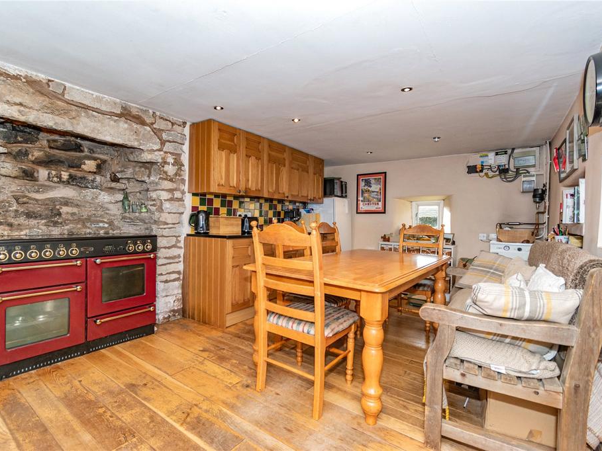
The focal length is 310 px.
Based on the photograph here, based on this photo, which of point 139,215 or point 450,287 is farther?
point 450,287

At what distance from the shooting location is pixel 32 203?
2531mm

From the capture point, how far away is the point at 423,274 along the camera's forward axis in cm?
215

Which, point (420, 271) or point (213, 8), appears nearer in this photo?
point (213, 8)

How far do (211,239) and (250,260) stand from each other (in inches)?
18.5

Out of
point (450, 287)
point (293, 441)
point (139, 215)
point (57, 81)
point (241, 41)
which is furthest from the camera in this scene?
point (450, 287)

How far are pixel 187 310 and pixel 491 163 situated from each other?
14.4 ft

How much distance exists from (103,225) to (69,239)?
810 millimetres

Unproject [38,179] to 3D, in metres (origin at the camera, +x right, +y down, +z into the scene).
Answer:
(-2.25, -0.39, 2.57)

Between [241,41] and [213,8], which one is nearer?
[213,8]

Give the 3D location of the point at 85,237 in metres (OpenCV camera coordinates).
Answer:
(-1.67, 0.10, 2.33)

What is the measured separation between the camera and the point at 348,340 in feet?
6.61

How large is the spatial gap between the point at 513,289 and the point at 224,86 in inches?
91.6

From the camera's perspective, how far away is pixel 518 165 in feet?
13.6

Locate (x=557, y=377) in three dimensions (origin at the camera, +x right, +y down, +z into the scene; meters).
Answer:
(1.09, 0.65, 1.34)

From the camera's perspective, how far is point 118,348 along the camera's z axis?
98.1 inches

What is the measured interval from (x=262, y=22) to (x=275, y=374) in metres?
2.19

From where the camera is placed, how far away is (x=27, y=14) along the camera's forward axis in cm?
160

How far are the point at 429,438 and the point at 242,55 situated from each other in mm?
2388

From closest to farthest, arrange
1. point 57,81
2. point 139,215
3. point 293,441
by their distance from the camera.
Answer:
point 293,441 < point 57,81 < point 139,215

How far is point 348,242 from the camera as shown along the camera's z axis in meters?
5.33

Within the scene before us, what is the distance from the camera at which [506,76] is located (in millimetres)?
2228

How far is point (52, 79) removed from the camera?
2.32 m
